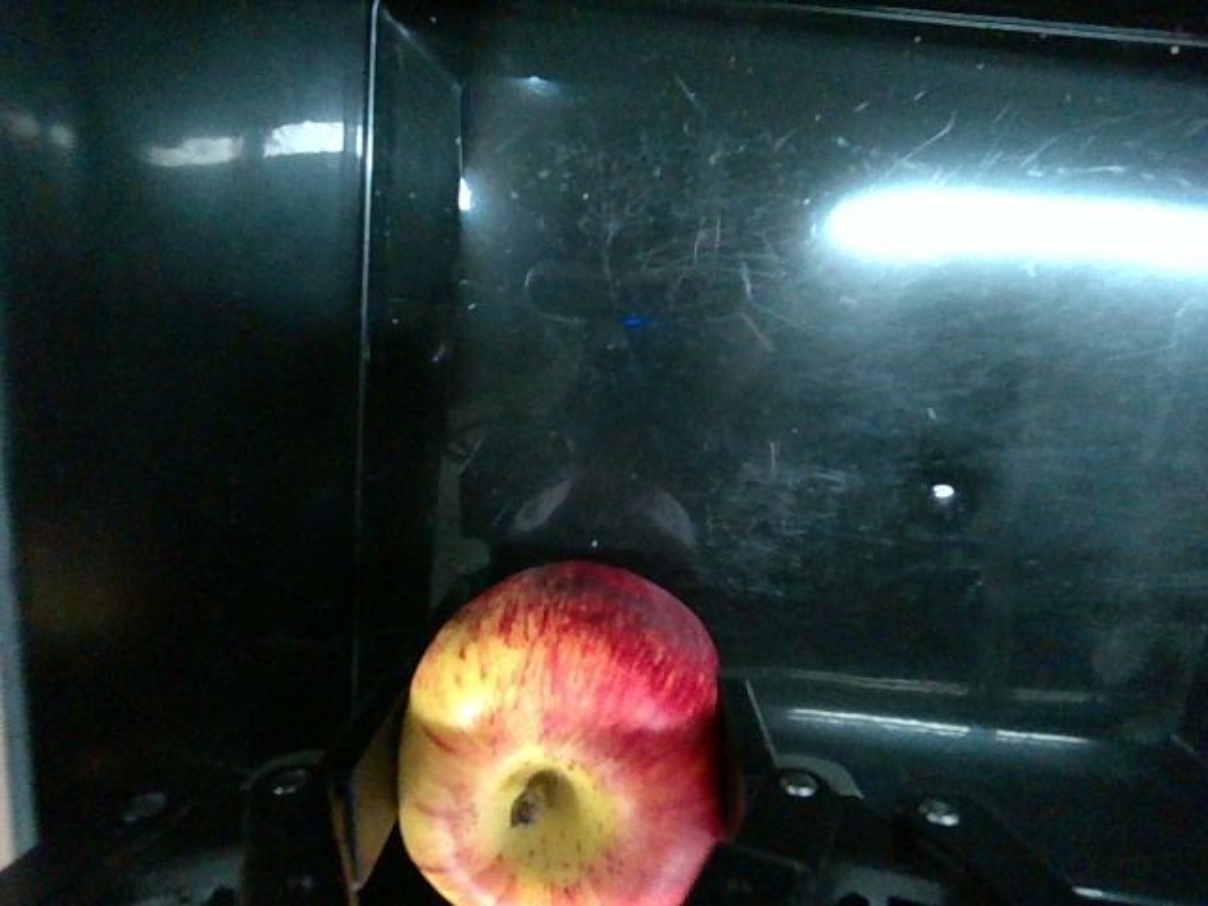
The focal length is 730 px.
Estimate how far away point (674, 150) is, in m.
0.170
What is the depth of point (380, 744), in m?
0.134
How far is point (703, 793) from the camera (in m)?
0.129
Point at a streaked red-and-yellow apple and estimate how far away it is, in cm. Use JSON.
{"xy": [563, 727], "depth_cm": 12.7}
